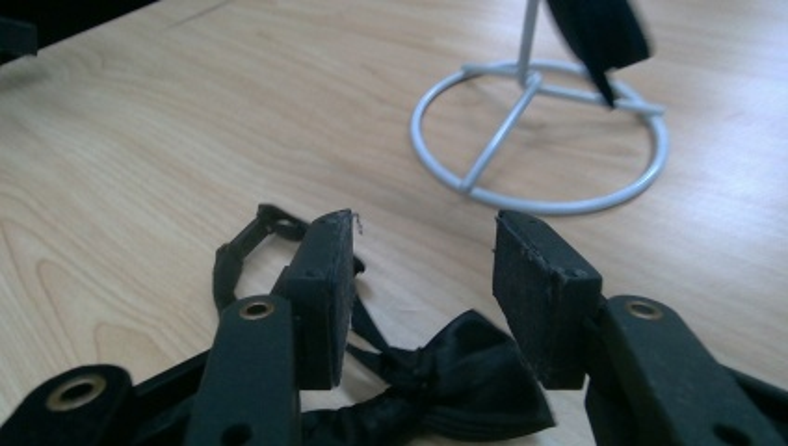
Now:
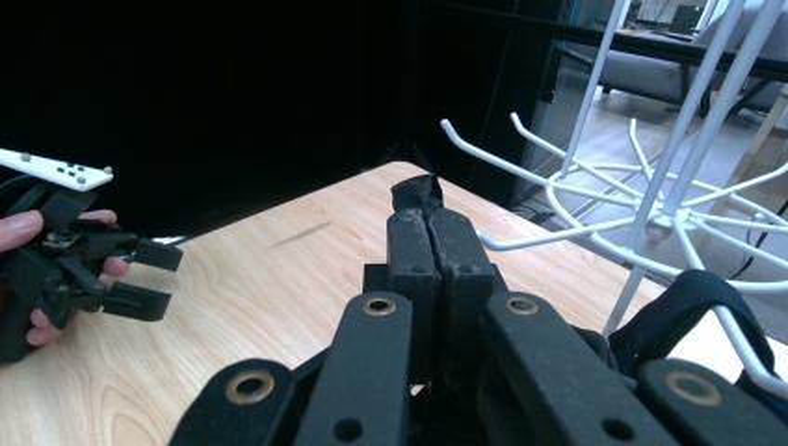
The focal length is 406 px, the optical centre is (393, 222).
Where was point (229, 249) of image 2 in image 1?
[114, 39]
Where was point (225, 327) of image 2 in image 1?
[113, 101]
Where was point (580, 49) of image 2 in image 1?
out of view
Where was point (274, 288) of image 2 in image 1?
[171, 59]
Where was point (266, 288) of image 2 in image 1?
[162, 61]
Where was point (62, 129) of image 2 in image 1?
out of view
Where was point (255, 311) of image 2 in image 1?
[149, 81]
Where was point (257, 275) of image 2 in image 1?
[150, 54]
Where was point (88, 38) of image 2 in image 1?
out of view
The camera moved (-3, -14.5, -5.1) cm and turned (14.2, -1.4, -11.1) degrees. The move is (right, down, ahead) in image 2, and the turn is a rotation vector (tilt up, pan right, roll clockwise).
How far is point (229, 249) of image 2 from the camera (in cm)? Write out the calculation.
In image 1: (114, 39)
Lens distortion: small
Corrected for the turn = (114, 39) rotated by (-14.2, 1.4, 11.1) degrees = (179, 108)
Disparity in y = 108 - 249 = -141 px
Pixels from centre = 108 - 222 = -114 px
Depth = (focal length · move down - pixels from centre · move ahead) / disparity = (406 · (-14.5) - (-114) · (-5.1)) / (-141) = (-5887 - 581.4) / (-141) = -6468.4 / (-141) = 45.9 cm
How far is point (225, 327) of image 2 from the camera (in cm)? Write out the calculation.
In image 1: (113, 101)
Lens distortion: small
Corrected for the turn = (113, 101) rotated by (-14.2, 1.4, 11.1) degrees = (159, 159)
Disparity in y = 159 - 327 = -168 px
Pixels from centre = 159 - 222 = -63 px
Depth = (focal length · move down - pixels from centre · move ahead) / disparity = (406 · (-14.5) - (-63) · (-5.1)) / (-168) = (-5887 - 321.3) / (-168) = -6208.3 / (-168) = 37.0 cm
